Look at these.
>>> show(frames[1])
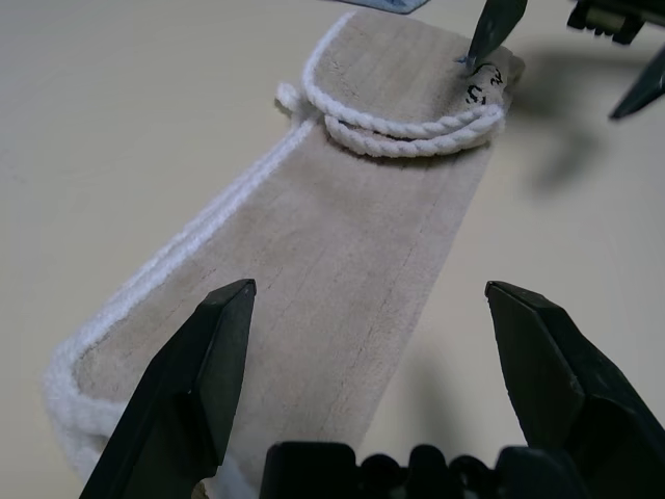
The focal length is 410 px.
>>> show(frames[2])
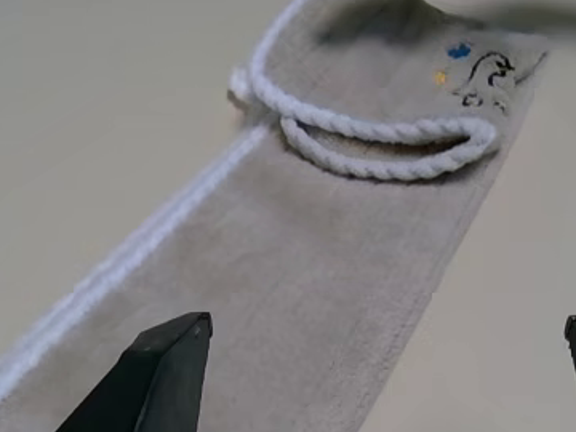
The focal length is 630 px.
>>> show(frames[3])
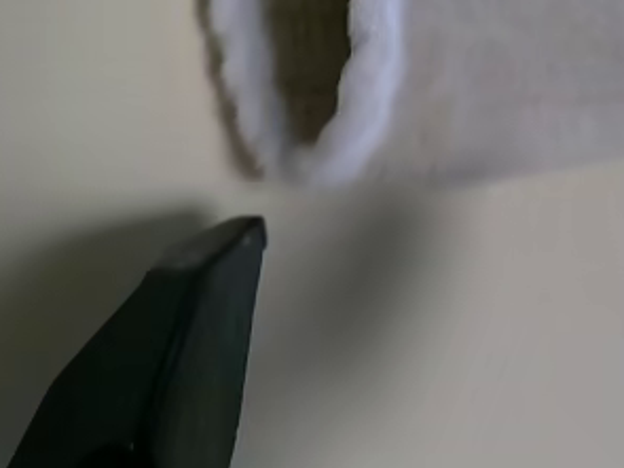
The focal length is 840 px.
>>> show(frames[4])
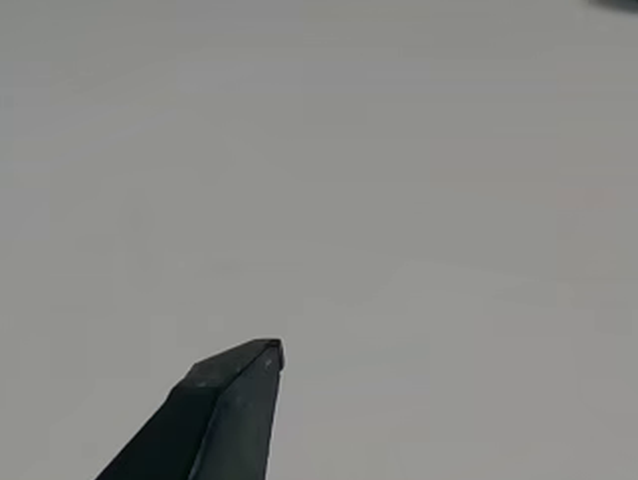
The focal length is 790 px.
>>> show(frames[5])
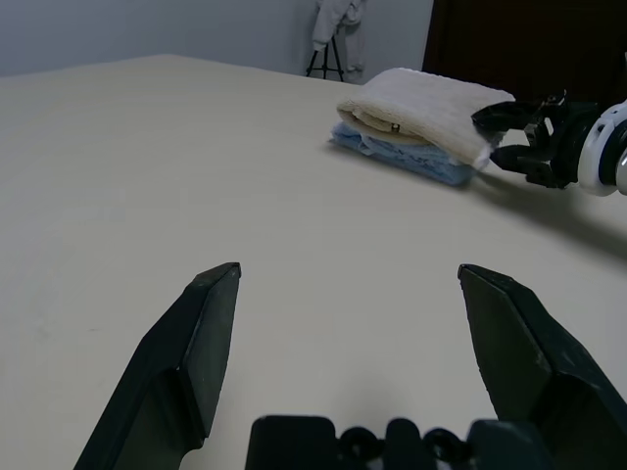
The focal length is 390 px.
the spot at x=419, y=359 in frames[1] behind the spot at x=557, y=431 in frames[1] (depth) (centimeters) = 9.1
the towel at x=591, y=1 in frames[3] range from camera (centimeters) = 19.1
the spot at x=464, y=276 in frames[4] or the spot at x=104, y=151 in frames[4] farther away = spot at x=104, y=151 in frames[4]
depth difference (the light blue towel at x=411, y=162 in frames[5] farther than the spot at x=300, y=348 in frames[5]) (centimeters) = 20.6
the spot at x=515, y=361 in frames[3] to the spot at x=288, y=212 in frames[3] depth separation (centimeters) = 3.2
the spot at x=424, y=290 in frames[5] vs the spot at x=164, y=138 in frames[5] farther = spot at x=164, y=138 in frames[5]
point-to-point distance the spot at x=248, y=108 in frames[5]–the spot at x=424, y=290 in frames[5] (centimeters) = 48.0
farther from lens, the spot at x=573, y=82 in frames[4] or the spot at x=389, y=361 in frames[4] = spot at x=573, y=82 in frames[4]
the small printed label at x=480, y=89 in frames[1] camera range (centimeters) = 26.2
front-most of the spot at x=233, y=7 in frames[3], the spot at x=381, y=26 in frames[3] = spot at x=381, y=26 in frames[3]
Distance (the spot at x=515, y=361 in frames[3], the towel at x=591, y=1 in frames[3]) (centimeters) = 8.7
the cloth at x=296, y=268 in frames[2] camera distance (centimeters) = 25.4
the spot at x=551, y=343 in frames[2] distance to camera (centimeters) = 21.7
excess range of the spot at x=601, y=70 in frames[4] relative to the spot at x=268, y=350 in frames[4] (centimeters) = 27.8
